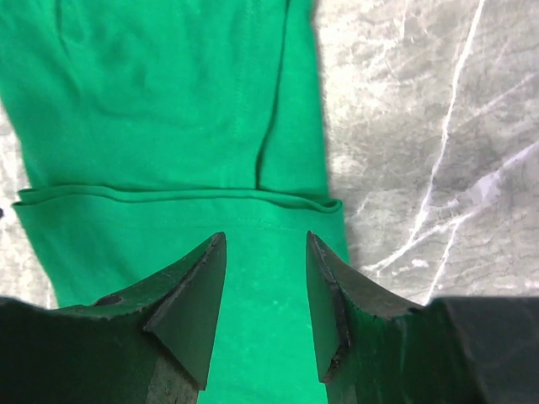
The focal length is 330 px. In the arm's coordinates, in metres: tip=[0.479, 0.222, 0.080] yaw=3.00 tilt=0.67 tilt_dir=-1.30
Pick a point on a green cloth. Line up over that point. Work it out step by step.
Green cloth: pixel (165, 117)
Where the gripper would land: (297, 207)
Offset right in the image ~ -0.086 m
Offset up in the image ~ 0.053 m
Image right, in the arm's axes = (cos(yaw), sin(yaw)) = (cos(3.00), sin(3.00)) = (-0.990, 0.141)
Image up, in the arm's axes = (-sin(yaw), cos(yaw)) = (-0.141, -0.990)
Move = offset right * image right + offset up * image up = -0.086 * (-0.990, 0.141) + 0.053 * (-0.141, -0.990) = (0.078, -0.065) m
New position = tip + move = (0.479, 0.222) + (0.078, -0.065) = (0.557, 0.157) m
Distance to move = sqrt(0.078**2 + (-0.065)**2) = 0.102 m
Lined up to begin with (within 0.02 m)? 0.102 >= 0.02, so no
